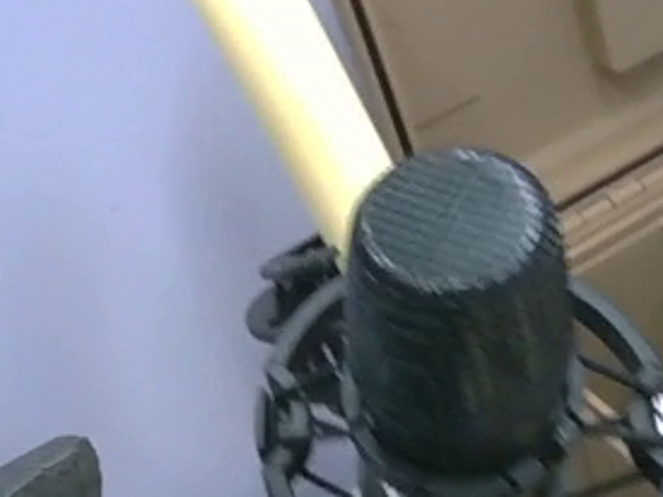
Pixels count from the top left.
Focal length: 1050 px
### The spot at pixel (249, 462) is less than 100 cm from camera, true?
yes

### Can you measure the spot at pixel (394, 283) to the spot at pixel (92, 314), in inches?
That's roughly 18.4 in.

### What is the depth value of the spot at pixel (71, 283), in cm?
The spot at pixel (71, 283) sits about 60.2 cm away.

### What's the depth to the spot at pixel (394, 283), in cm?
I'd estimate 17.4 cm.

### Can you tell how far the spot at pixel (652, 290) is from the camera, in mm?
About 548 mm.

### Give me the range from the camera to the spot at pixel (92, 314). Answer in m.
Close to 0.615 m.

